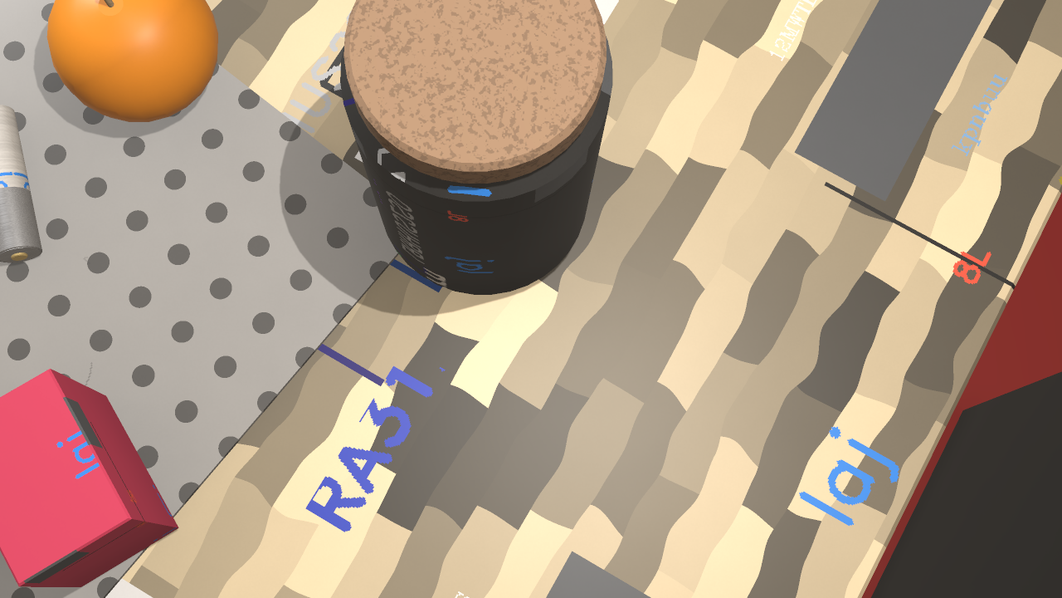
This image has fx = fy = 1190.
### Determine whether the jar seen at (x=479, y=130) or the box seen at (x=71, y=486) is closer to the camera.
jar

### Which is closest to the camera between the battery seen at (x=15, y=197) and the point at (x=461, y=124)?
point at (x=461, y=124)

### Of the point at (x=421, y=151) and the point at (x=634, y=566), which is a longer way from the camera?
point at (x=634, y=566)

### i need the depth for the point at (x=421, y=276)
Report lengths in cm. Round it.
51

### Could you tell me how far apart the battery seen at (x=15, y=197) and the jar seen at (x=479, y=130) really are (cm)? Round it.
24

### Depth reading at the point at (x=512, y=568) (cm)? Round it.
48

